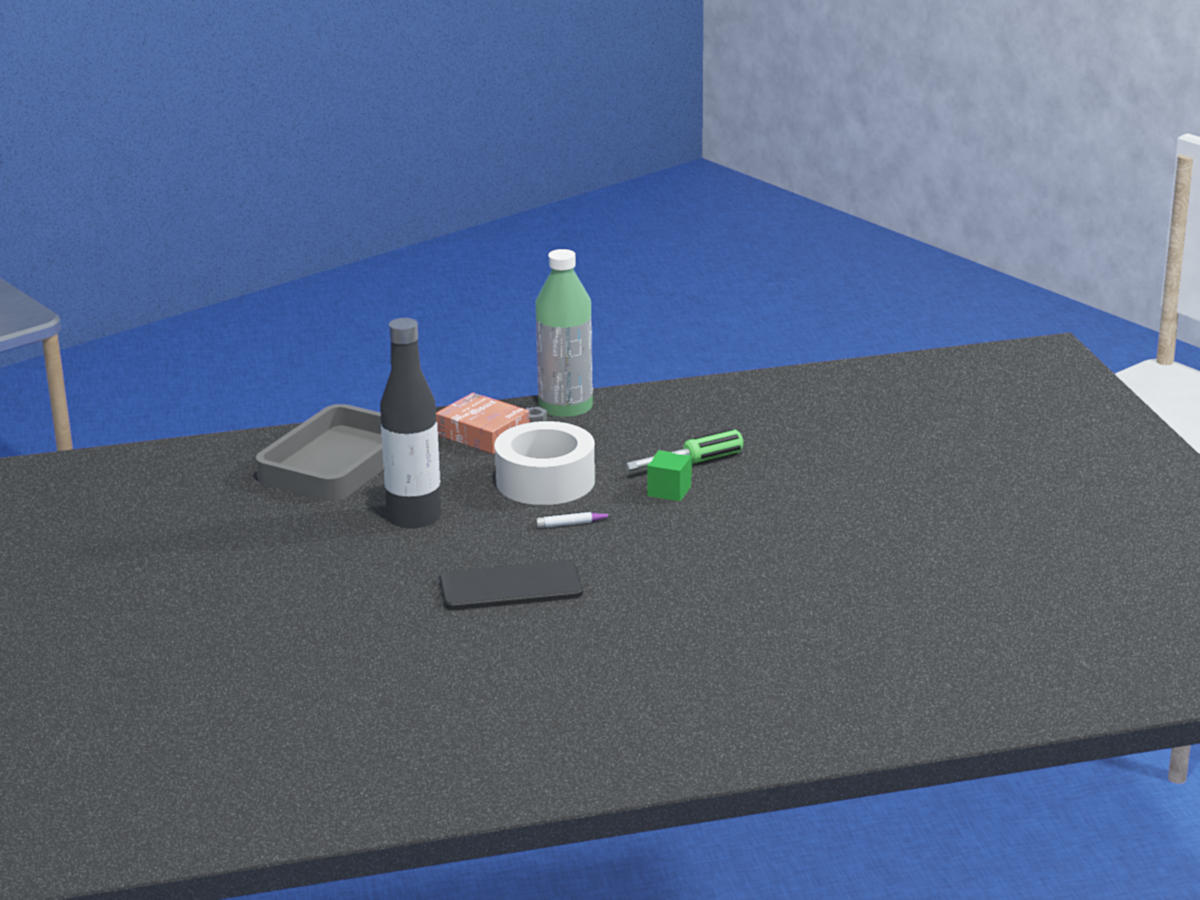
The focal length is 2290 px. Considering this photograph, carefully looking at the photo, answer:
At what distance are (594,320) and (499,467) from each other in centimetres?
259.2

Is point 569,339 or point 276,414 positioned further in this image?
point 276,414

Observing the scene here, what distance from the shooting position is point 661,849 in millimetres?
3387

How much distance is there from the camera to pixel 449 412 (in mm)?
2690

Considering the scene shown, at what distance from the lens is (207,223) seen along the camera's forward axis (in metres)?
5.16

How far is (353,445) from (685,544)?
1.477 ft

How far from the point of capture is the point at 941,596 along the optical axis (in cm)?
235.4

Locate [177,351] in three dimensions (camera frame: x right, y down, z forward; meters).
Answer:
(-0.926, -0.216, 5.012)

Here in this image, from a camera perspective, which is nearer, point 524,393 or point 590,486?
point 590,486

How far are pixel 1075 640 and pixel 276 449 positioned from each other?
3.061ft

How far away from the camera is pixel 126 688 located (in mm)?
2220

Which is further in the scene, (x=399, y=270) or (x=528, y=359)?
(x=399, y=270)

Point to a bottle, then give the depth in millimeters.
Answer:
(563, 340), 2698 millimeters

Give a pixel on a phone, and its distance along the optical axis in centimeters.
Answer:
[510,585], 237.0 centimeters

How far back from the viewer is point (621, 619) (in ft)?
7.62

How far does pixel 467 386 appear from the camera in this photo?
4.83m

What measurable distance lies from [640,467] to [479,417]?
213 mm

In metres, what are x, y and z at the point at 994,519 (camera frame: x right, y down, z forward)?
(0.431, 0.076, 2.500)

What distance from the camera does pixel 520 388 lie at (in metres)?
4.82
